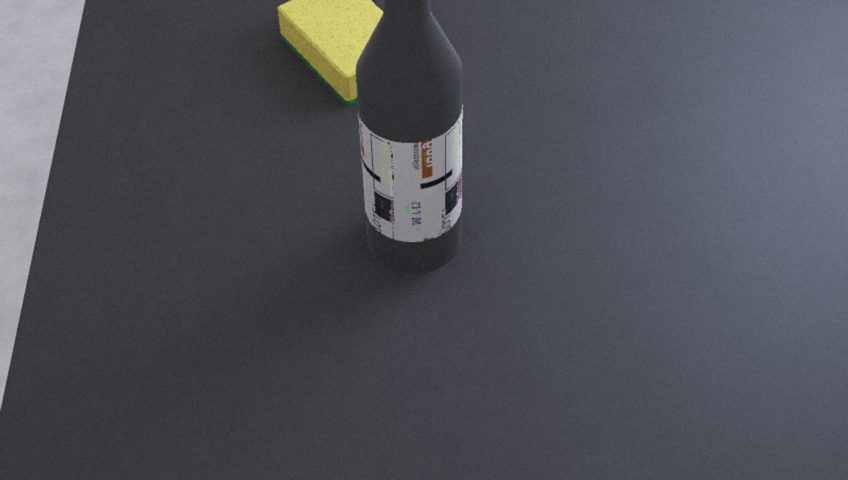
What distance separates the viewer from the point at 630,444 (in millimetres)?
1014

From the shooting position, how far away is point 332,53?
1.226 m

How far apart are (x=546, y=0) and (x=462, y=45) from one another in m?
0.100

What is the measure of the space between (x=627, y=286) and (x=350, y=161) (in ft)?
0.856

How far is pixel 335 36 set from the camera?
4.068ft

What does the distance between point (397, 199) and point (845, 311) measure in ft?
1.172

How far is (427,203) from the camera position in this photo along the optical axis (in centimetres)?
105.5

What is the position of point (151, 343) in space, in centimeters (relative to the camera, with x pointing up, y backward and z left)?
(-7.9, -107.8, 20.9)

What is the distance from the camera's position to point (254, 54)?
128.3cm

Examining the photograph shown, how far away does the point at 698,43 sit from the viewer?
1283mm

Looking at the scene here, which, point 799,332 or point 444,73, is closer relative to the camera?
point 444,73

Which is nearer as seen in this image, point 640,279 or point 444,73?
point 444,73

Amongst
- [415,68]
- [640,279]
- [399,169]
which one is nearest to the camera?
[415,68]

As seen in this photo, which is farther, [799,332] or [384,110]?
[799,332]

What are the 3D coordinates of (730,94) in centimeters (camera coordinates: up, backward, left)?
(12.8, -124.0, -27.0)

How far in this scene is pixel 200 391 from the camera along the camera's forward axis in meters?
1.049

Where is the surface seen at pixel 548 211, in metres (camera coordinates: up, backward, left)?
(0.023, -1.157, -0.102)

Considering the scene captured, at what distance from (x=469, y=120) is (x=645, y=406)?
1.051 ft

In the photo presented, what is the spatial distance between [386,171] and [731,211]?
30.6 cm

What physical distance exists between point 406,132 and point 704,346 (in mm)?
284

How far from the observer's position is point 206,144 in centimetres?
121.2

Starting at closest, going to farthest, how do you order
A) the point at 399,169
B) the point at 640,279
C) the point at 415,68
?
the point at 415,68 < the point at 399,169 < the point at 640,279

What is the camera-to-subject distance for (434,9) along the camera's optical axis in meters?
1.319
